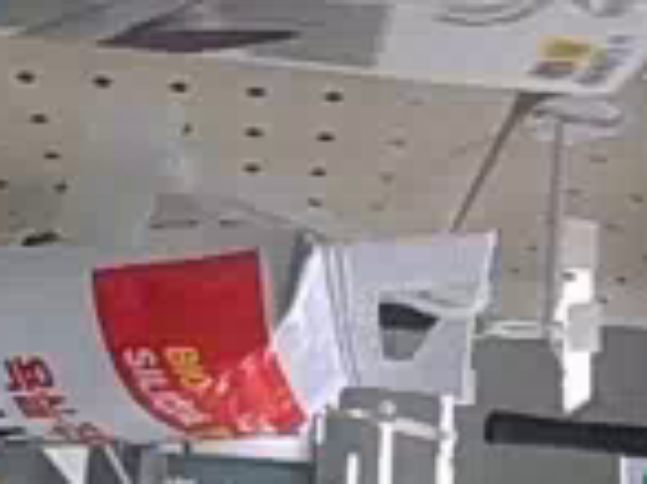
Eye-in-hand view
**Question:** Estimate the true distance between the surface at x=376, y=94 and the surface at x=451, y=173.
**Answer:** 67 millimetres

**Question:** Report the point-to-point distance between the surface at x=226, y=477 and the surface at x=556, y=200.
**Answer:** 5324 millimetres

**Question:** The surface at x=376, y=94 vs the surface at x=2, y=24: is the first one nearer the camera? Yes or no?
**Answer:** no

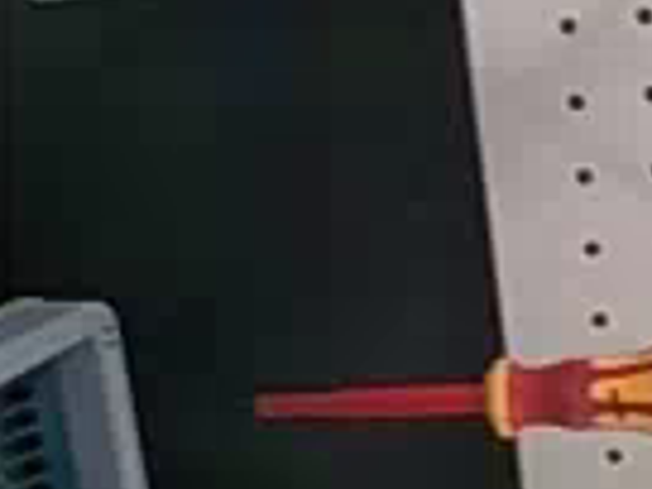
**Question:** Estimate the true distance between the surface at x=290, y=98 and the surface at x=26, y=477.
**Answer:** 179 millimetres

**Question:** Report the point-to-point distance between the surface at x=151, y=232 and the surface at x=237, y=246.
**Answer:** 42 millimetres

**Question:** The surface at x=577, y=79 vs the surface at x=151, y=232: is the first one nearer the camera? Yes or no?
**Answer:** yes

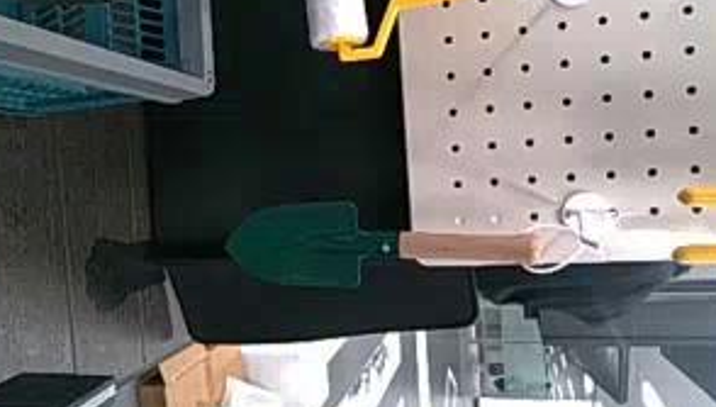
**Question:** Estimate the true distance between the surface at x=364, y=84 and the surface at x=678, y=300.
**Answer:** 2072 millimetres

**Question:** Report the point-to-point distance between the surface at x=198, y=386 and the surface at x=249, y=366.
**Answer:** 221 millimetres

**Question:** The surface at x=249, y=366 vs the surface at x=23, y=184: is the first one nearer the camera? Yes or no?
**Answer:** no

